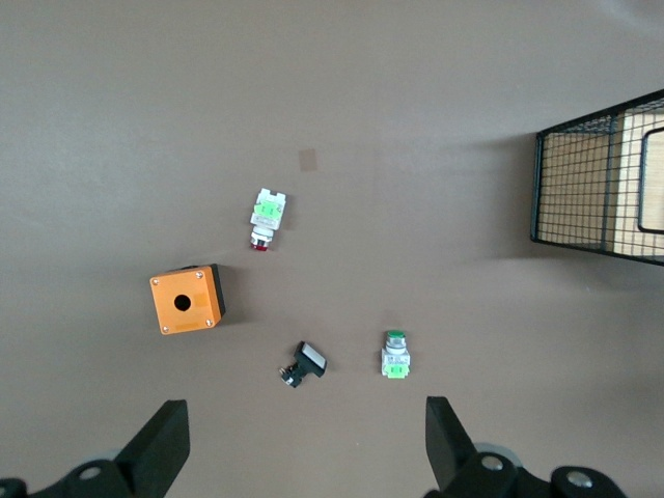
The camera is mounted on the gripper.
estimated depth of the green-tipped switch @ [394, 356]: 0.58 m
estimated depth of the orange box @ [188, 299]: 0.53 m
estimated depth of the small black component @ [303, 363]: 0.57 m
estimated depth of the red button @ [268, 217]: 0.54 m
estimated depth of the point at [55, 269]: 0.57 m
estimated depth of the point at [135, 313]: 0.58 m
